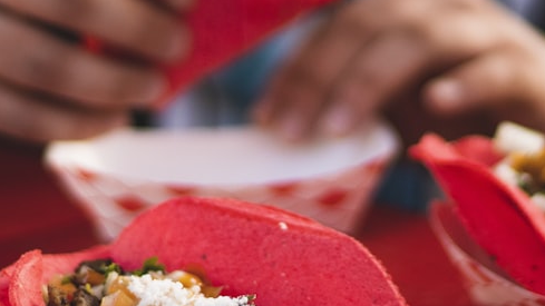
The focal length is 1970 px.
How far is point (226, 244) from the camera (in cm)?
58.6
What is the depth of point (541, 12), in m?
0.98
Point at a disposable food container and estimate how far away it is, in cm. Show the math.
Pixel: (222, 173)
Endpoints: (51, 169), (392, 159)
Size in pixels = sqrt((392 - 51)^2 + (169 - 159)^2) = 341 px
Real size: about 13.5 cm
Distance = focal length * real size / size in pixels = 1970 * 13.5 / 341 = 78.0 cm
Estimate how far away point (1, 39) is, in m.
0.78
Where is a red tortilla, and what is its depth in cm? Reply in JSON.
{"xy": [239, 264], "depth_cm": 58.4}
